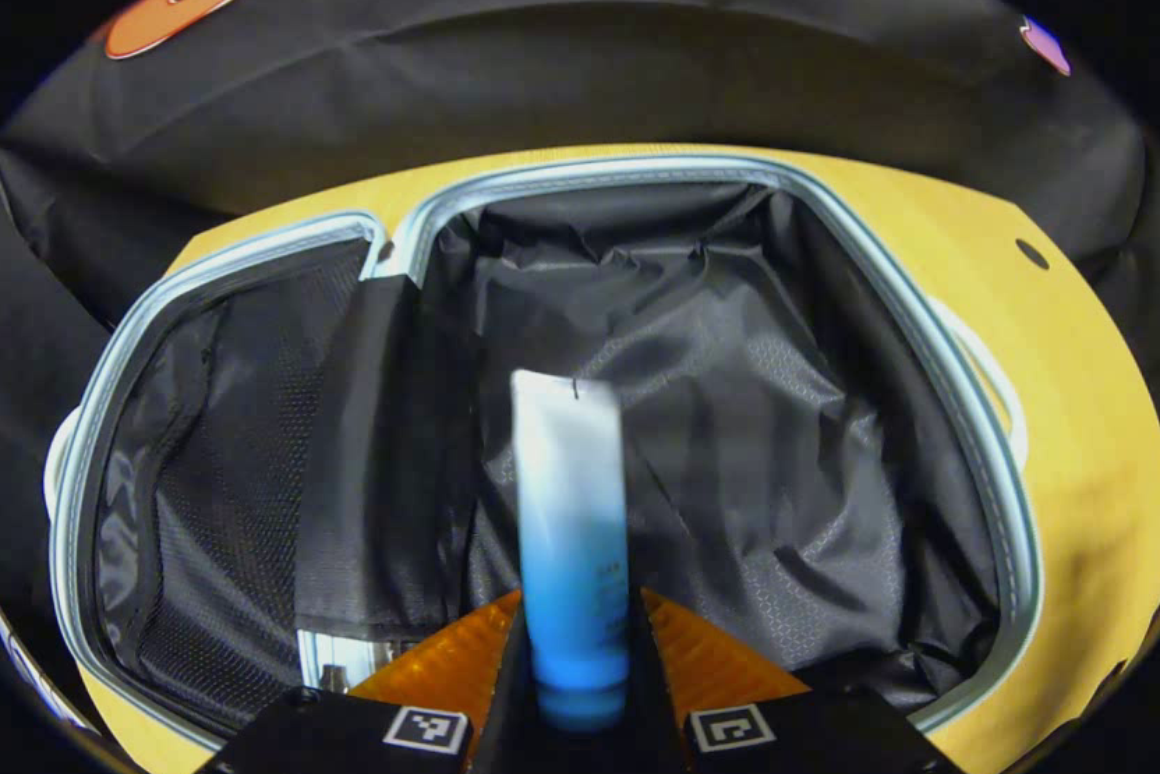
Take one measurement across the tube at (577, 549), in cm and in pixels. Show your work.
Actual size ≈ 2.9 cm
Opposite edges: (519, 553), (626, 547)
Apparent size = √((626 − 519)² + (553 − 547)²) = 107 px
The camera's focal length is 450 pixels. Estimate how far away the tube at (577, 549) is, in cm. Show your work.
Depth = focal length × actual size ÷ apparent size = 450 × 2.9 ÷ 107 = 12.2 cm
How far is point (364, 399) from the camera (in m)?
0.147
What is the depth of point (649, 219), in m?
0.250
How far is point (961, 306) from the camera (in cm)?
24.9
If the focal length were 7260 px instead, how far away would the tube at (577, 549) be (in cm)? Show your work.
Depth = focal length × actual size ÷ apparent size = 7260 × 2.9 ÷ 107 = 196.8 cm
